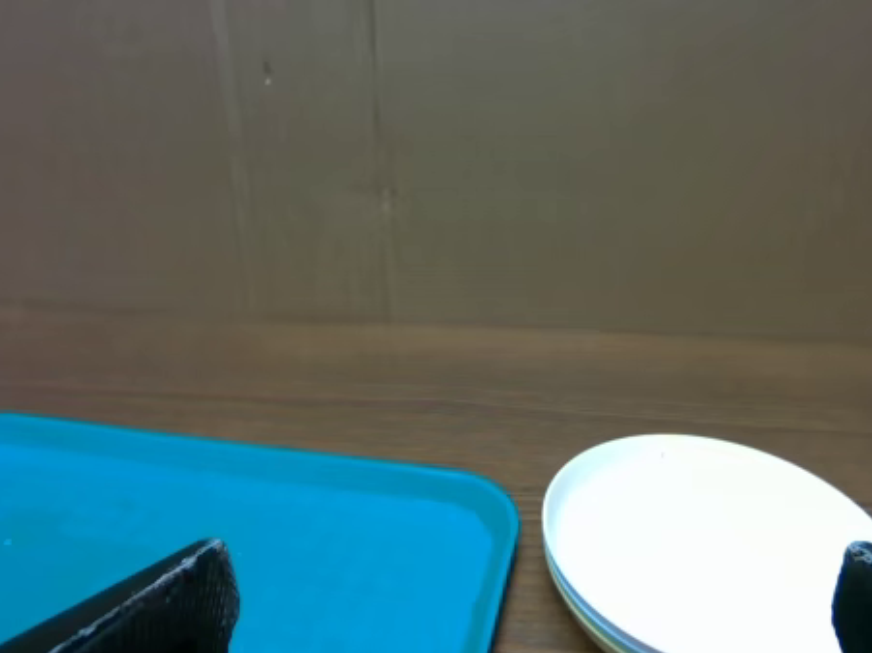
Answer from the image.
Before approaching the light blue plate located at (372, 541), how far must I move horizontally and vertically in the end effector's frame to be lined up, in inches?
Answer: You'd move 3.6 inches left and 6.9 inches down.
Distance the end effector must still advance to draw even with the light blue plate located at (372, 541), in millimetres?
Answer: 200 millimetres along the approach axis.
